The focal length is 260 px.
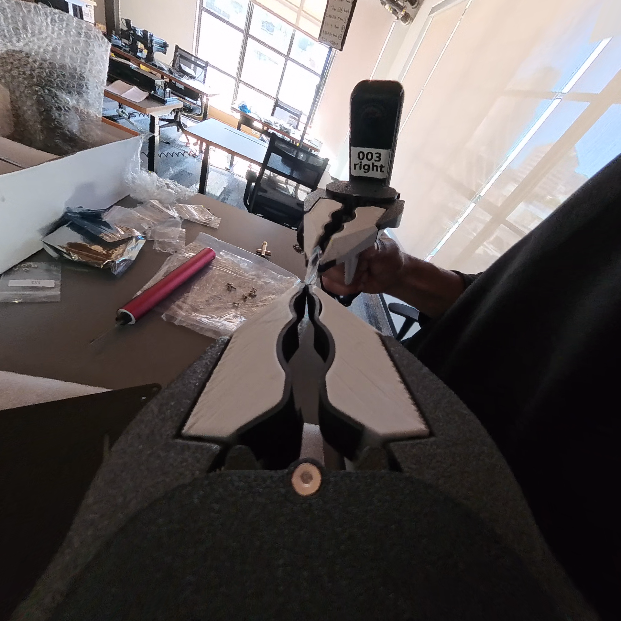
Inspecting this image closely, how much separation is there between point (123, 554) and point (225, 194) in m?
3.496

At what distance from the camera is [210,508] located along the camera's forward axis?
1.86 inches

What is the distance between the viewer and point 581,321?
18.1 centimetres

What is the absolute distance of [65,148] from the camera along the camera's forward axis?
352mm

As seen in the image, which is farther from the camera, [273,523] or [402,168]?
[402,168]

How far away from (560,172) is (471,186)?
2.163ft

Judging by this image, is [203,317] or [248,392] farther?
[203,317]

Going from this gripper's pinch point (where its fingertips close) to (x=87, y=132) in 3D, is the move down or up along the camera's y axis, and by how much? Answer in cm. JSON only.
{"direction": "up", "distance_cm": 23.6}

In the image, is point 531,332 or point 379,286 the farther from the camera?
point 379,286

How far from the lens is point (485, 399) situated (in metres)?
0.233

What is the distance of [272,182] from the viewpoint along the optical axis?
88.35 inches

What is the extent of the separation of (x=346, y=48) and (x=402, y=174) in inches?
125.63

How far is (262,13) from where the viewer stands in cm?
438.0

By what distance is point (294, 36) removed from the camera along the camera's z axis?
455.8 centimetres

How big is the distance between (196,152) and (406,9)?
4.111 meters

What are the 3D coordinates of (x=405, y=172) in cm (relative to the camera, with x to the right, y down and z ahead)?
(118.6, -171.9, 325.5)

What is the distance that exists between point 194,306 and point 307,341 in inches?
5.79

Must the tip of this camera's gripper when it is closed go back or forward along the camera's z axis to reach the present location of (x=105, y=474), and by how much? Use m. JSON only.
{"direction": "back", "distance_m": 0.097}

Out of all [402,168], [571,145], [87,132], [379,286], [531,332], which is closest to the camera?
[531,332]

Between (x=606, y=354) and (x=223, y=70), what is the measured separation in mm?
6728

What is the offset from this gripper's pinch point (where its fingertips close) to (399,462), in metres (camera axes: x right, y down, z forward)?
(0.020, 0.049, -0.094)

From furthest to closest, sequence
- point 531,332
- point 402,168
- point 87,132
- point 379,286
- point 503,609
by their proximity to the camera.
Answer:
point 402,168, point 87,132, point 379,286, point 531,332, point 503,609

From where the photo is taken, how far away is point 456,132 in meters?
2.534

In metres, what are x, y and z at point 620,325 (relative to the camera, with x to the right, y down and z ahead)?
(0.191, 0.009, 0.161)

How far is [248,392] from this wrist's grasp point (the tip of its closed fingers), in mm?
89

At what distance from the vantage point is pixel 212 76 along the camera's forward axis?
4878mm

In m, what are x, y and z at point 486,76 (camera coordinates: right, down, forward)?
(1.583, -2.106, 2.342)
